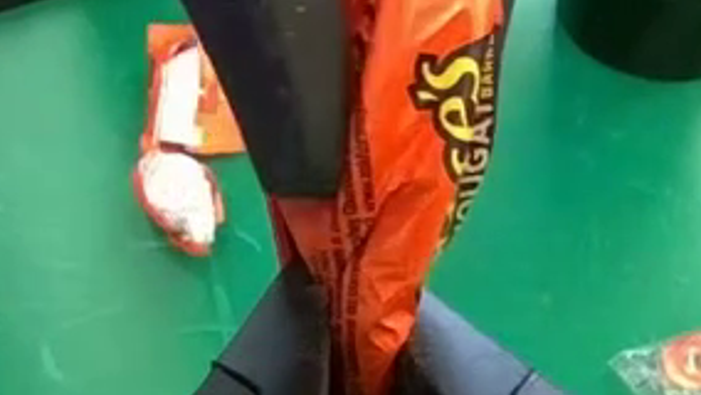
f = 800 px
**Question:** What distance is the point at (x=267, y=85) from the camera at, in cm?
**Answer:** About 8.2 cm

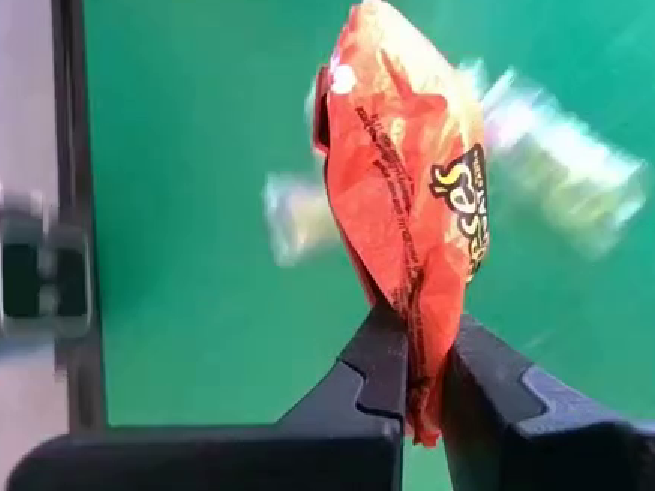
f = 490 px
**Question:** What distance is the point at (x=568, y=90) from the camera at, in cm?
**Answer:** About 20.0 cm

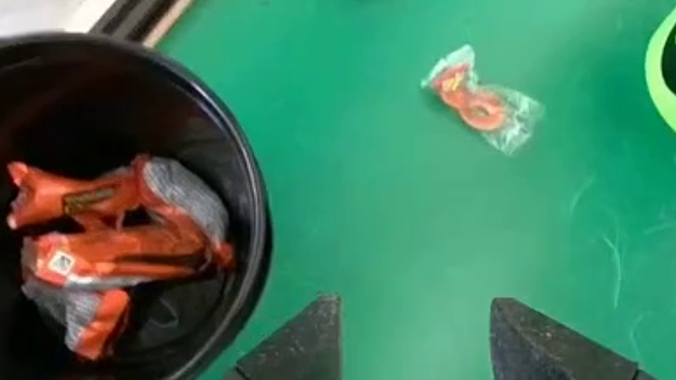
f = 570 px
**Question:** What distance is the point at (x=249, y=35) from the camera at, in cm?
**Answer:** About 36.2 cm

